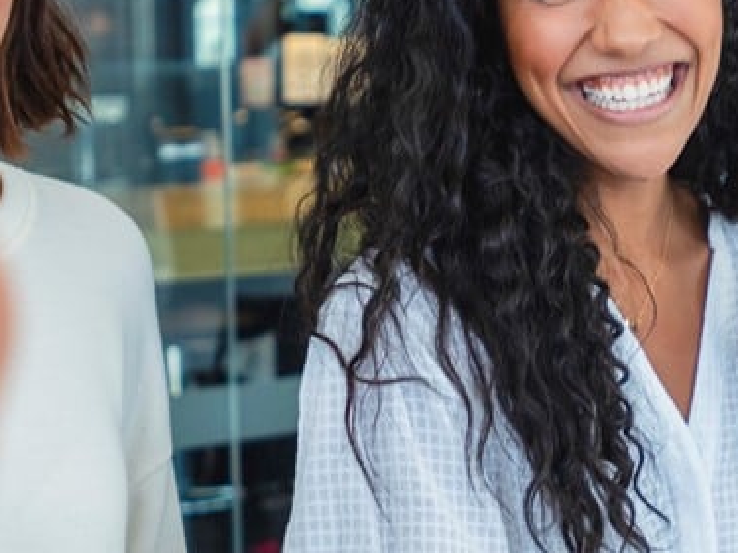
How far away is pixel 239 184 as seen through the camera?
4214mm

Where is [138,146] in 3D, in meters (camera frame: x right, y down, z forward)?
(-0.52, -0.30, 4.21)

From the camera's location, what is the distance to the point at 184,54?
14.2ft

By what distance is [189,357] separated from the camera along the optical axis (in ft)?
12.9

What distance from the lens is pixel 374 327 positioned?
164cm

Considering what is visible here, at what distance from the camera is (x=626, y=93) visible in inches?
68.4

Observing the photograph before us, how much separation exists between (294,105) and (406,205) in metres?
2.61

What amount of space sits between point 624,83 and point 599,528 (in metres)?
0.44

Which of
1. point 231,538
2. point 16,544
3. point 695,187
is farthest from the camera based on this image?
point 231,538

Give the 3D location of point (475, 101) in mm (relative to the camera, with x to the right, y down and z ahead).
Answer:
(107, -177, 1830)

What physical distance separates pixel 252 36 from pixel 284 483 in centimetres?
112

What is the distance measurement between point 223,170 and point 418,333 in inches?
101

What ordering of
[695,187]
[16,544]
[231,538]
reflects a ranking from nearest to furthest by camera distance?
[16,544] → [695,187] → [231,538]

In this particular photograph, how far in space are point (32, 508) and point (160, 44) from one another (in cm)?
291

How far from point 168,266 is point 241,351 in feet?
0.79

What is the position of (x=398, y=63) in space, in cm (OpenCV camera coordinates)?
(3, -22, 187)

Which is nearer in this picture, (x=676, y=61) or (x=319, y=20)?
(x=676, y=61)

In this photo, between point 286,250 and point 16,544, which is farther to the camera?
point 286,250

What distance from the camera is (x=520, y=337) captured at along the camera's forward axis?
5.39 feet

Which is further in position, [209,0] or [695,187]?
[209,0]

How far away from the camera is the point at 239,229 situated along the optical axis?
4.13 m

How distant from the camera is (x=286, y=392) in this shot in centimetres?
381

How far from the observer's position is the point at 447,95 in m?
1.82
